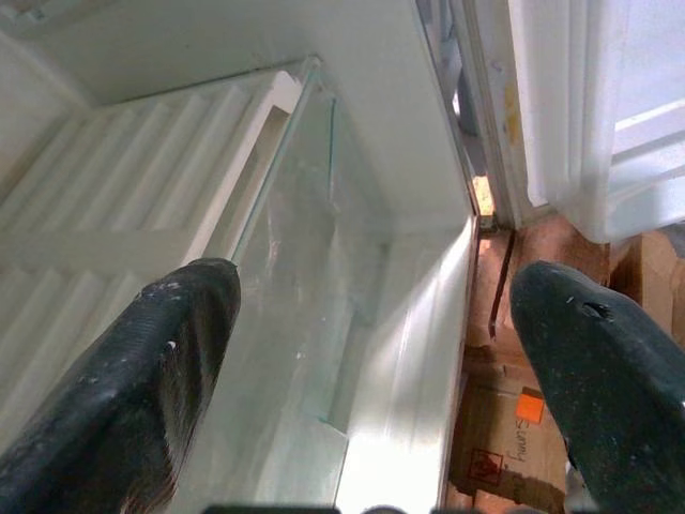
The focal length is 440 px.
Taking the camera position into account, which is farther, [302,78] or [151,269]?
[302,78]

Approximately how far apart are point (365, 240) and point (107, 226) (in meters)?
0.23

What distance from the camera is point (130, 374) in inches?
2.28

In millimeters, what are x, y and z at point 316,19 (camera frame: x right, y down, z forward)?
(-18, -162, 291)

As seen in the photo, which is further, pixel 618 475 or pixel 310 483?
pixel 310 483

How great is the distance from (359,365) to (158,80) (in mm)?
304

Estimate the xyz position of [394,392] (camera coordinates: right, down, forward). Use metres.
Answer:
(0.045, 0.118, 0.380)

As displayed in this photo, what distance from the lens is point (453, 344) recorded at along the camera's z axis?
387mm

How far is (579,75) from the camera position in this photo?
0.24 m

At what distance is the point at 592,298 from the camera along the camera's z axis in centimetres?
7.3

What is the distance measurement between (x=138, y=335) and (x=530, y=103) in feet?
1.08

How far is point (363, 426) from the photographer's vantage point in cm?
37.2

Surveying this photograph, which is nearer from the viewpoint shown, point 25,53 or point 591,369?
point 591,369

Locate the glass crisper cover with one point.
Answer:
[310, 268]

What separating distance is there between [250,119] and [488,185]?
0.814ft

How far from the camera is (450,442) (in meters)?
0.35

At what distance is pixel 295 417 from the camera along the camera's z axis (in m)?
0.32

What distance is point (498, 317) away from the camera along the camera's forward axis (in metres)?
0.44
